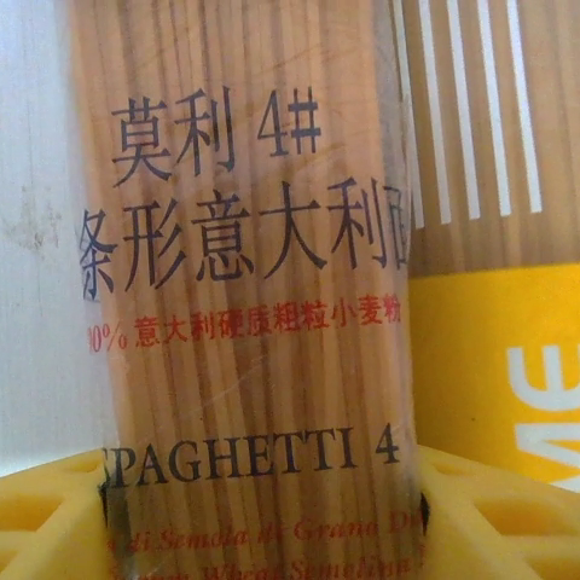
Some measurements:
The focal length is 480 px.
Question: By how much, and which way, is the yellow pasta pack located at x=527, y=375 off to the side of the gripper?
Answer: Relative to the jaws, the side-to-side position of the yellow pasta pack located at x=527, y=375 is 5.0 cm to the right.

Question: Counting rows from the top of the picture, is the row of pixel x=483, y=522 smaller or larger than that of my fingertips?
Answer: The row number is larger for pixel x=483, y=522.

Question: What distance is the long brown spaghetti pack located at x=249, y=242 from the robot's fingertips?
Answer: The long brown spaghetti pack located at x=249, y=242 lies roughly 4.4 cm from the fingertips.

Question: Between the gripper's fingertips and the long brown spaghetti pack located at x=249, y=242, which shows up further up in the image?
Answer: The long brown spaghetti pack located at x=249, y=242 is further up in the image.

